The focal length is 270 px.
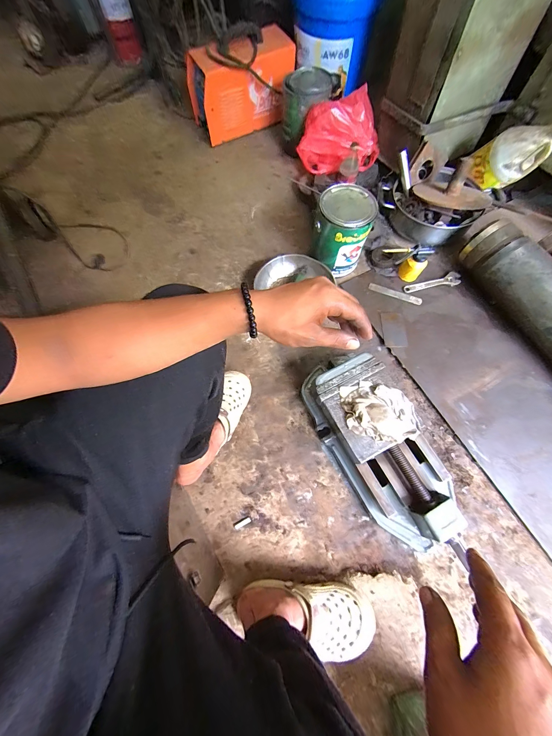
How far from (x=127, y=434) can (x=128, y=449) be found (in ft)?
0.056

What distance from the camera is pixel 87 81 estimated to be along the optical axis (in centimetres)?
152.2

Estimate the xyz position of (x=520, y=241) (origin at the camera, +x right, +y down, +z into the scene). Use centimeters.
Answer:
(69.0, -35.7, 75.9)

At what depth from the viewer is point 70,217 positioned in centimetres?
112.8

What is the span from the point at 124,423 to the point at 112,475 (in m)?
0.058

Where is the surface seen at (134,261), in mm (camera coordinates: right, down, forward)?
(-526, -397, 1003)

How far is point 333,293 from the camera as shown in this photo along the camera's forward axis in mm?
276

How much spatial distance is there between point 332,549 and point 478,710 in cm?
55.2

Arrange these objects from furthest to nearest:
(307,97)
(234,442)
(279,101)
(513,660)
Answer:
(279,101) > (307,97) > (234,442) > (513,660)

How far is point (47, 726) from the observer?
0.583 feet

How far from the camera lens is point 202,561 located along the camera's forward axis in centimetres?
62.3

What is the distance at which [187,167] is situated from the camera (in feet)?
3.831

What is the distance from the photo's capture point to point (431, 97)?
0.805m

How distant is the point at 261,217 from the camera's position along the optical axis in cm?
107.0

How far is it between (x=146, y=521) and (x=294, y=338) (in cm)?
27.8

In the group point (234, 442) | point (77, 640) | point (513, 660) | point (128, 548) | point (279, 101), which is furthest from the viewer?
point (279, 101)

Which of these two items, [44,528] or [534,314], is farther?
[534,314]

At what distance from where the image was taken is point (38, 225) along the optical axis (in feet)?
3.368

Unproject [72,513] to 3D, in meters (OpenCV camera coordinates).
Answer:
(-0.194, 0.138, 0.256)

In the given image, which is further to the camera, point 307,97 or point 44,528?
point 307,97

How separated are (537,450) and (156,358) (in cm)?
97.3

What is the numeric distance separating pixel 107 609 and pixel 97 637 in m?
0.021

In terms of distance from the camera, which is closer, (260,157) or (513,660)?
(513,660)
